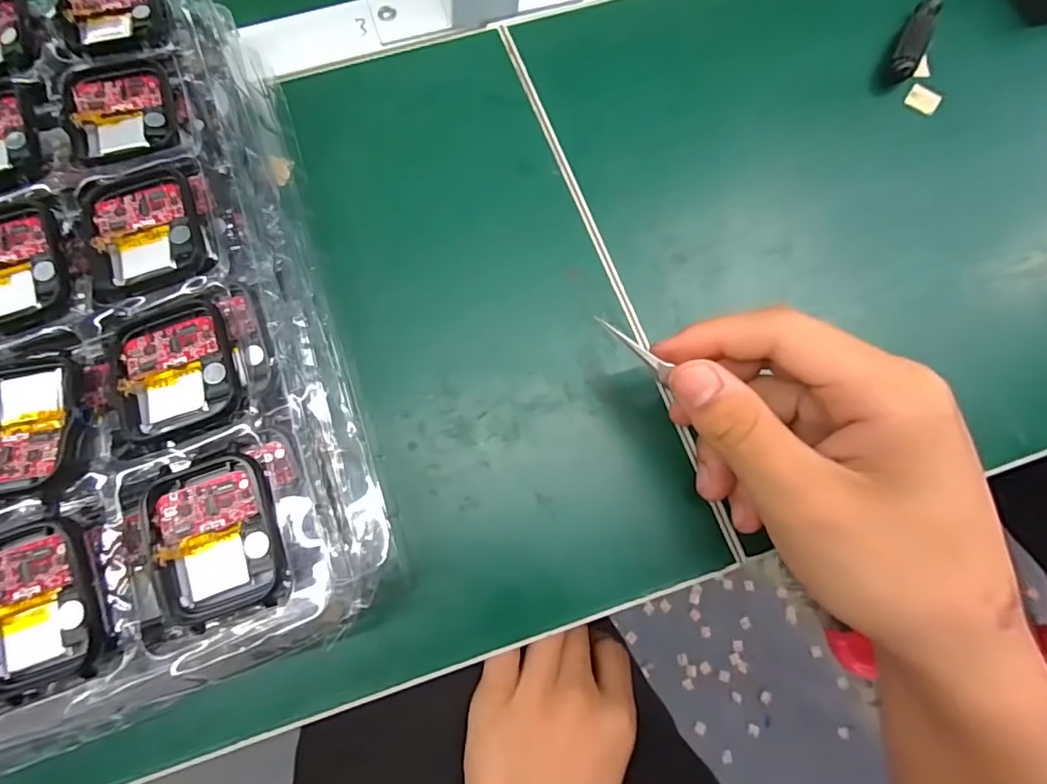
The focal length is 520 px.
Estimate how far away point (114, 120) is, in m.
0.201
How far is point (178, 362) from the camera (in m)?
0.169
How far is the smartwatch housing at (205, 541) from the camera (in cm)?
15.7
